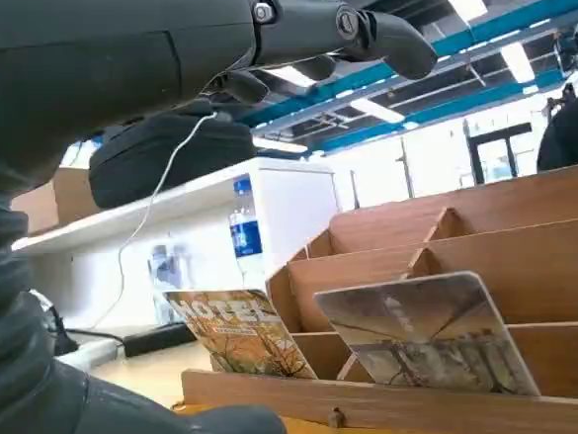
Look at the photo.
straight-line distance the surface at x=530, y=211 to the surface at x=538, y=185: 16 millimetres
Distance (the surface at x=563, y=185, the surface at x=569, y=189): 4 millimetres
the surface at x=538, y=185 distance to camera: 238 millimetres
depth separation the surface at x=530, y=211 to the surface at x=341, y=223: 77 millimetres
